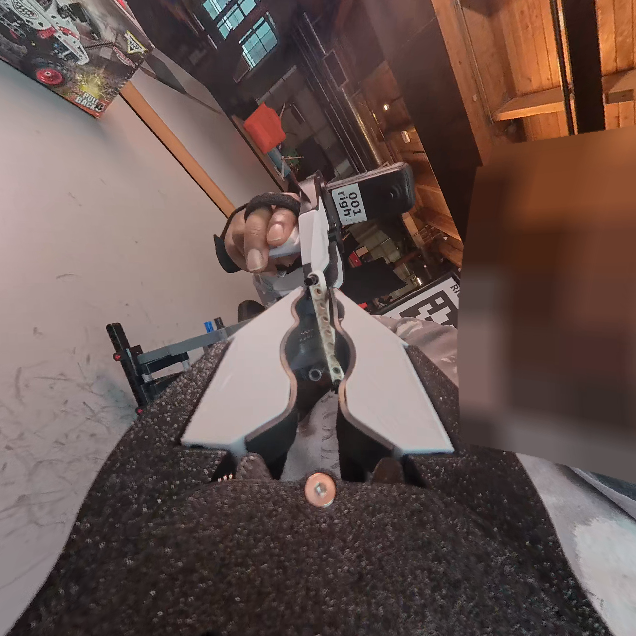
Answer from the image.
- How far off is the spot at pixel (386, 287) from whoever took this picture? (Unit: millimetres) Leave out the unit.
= 1265
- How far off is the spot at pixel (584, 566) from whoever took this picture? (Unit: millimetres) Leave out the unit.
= 201
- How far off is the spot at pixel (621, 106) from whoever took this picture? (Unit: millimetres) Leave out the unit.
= 2298
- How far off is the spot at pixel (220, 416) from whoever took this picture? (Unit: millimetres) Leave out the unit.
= 70
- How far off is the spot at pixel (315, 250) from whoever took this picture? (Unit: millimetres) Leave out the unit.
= 177
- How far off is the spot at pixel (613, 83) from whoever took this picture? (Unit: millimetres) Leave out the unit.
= 2196
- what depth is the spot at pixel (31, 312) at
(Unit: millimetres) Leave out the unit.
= 204
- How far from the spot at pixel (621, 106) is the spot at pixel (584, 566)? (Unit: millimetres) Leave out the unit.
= 3779
